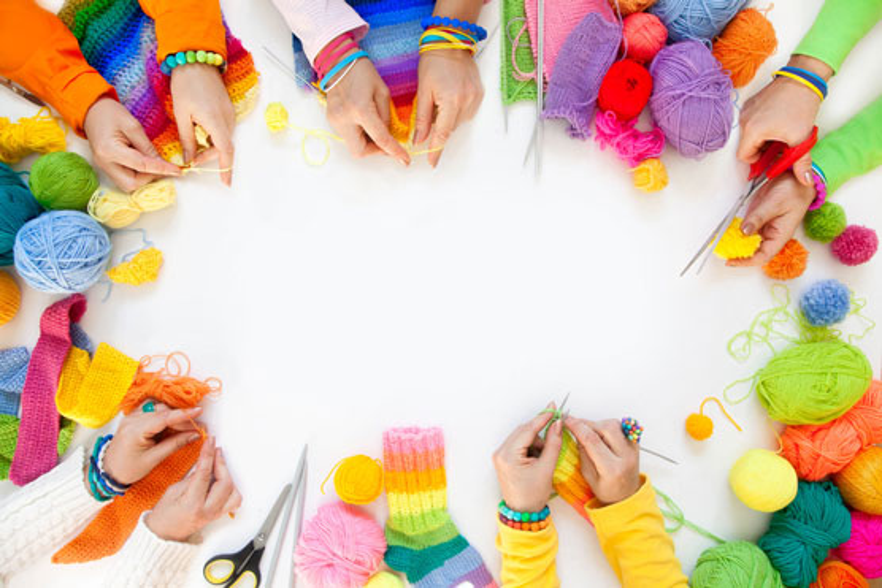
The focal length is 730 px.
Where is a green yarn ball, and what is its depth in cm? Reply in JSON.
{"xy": [812, 382], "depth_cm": 81.8}
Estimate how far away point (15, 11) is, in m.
0.833
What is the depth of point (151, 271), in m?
0.857
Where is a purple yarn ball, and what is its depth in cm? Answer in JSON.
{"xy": [690, 99], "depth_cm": 81.4}
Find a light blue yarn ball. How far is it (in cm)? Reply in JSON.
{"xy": [62, 252], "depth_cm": 79.3}
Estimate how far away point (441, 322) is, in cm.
86.7
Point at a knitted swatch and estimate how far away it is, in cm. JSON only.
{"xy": [45, 392], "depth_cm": 83.8}
